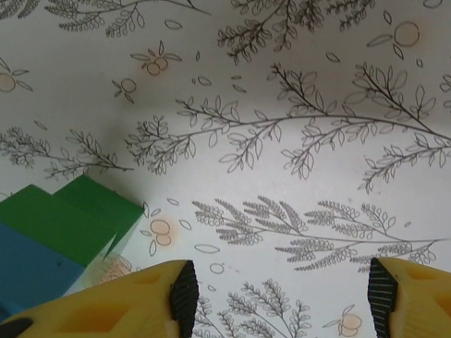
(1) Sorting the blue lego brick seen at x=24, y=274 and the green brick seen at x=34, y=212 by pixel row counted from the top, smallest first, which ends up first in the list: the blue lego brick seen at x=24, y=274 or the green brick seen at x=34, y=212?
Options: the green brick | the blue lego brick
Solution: the green brick
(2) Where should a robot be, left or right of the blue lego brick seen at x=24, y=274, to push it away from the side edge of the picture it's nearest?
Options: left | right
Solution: left
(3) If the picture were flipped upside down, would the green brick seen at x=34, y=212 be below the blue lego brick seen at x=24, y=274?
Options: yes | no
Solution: yes
